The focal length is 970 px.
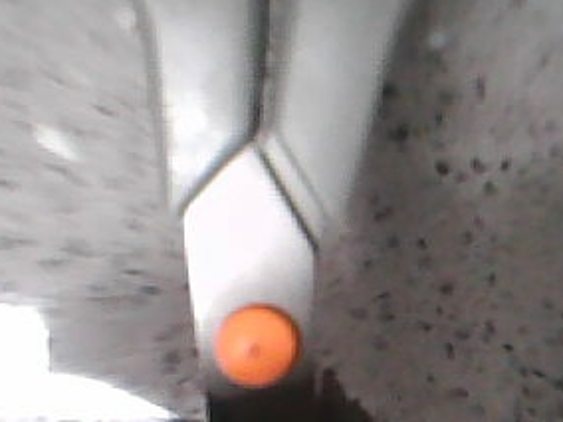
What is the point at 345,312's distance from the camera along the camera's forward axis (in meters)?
0.158

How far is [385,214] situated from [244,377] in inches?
2.51

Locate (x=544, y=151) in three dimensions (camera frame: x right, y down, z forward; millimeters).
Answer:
(41, -9, 154)

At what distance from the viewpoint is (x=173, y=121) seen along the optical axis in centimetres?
9.3

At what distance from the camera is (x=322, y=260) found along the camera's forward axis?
0.157m

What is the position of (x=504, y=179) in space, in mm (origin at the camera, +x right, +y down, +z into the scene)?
(35, -5, 155)

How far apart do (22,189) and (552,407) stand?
9.3cm

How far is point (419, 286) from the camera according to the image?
157 millimetres

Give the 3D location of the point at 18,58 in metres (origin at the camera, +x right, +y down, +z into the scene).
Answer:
(-0.042, -0.024, 0.155)

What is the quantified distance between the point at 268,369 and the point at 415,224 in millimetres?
64

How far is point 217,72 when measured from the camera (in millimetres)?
91

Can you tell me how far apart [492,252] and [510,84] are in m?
0.026

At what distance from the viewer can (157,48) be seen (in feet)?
0.300

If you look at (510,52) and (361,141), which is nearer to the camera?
(361,141)

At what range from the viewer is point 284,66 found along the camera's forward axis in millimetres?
91

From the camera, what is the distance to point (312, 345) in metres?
0.099

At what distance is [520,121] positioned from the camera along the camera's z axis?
15.3 cm

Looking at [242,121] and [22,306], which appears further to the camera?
[22,306]

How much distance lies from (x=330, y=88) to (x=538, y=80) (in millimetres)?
71

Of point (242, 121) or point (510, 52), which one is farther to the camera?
point (510, 52)

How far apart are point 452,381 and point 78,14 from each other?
84 millimetres
